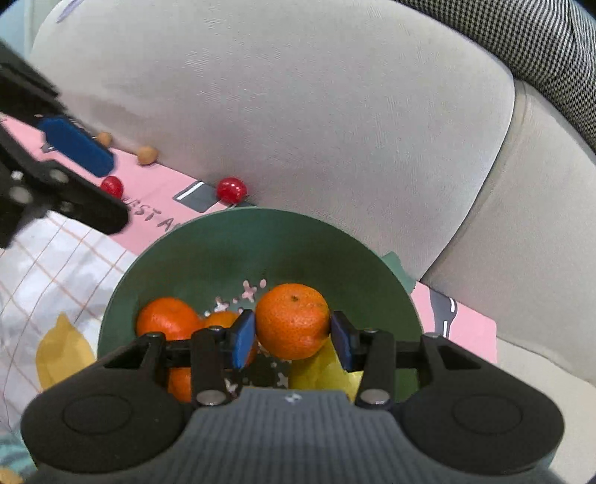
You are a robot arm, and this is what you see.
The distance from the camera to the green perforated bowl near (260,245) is 8 inches.
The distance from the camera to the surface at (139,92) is 11 inches.
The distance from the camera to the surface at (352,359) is 4 inches.
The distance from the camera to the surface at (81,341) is 7 inches.
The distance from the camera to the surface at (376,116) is 10 inches.
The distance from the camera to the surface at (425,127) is 9 inches.
